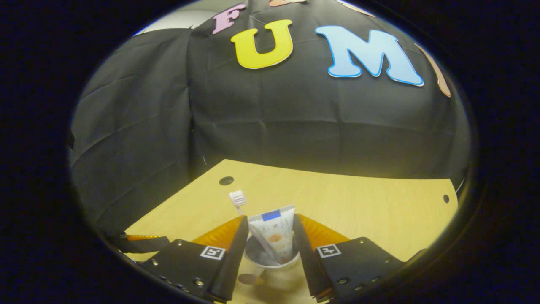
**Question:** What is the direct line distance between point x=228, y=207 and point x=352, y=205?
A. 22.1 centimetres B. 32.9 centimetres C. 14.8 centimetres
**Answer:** B.

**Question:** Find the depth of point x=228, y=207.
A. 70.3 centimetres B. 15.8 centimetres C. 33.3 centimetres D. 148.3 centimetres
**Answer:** C.

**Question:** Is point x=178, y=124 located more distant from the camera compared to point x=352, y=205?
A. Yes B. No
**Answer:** A.

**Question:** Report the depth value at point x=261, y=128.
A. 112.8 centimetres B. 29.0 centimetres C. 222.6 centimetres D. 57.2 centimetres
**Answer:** D.

